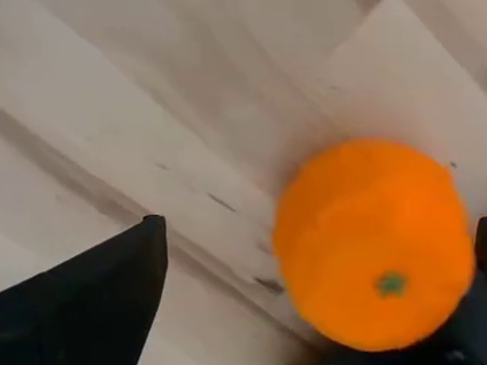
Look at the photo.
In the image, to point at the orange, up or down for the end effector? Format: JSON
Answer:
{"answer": "down"}
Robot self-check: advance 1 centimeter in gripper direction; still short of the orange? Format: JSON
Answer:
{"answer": true}
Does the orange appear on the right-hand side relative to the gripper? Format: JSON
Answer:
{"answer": true}
